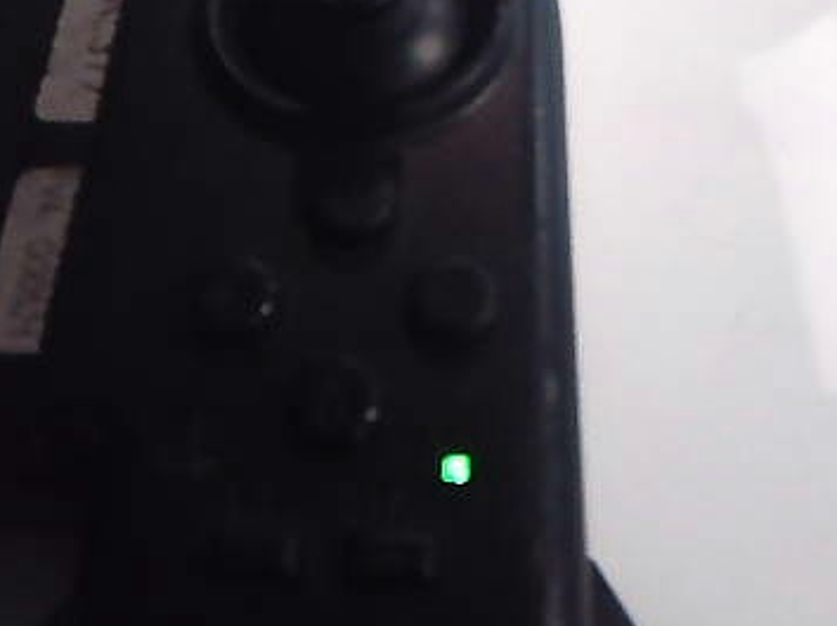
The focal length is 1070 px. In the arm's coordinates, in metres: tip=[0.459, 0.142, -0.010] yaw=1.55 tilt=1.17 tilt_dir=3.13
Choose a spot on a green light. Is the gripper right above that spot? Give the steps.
Green light: at (455, 471)
Where the gripper would land: (346, 575)
Gap right in the picture: about 0.010 m
Gap up in the picture: about 0.002 m
Picture right, in the arm's axes = (cos(yaw), sin(yaw)) = (cos(1.55), sin(1.55)) = (0.021, 1.000)
Picture up, in the arm's axes = (-sin(yaw), cos(yaw)) = (-1.000, 0.021)
Move = gap right * picture right + gap up * picture up = 0.010 * (0.021, 1.000) + 0.002 * (-1.000, 0.021) = (-0.002, 0.010) m
New position = tip + move = (0.459, 0.142) + (-0.002, 0.010) = (0.457, 0.152) m
Distance to move = sqrt((-0.002)^2 + 0.010^2) = 0.010 m
Lined up (within 0.02 m)? 0.010 < 0.02, so yes
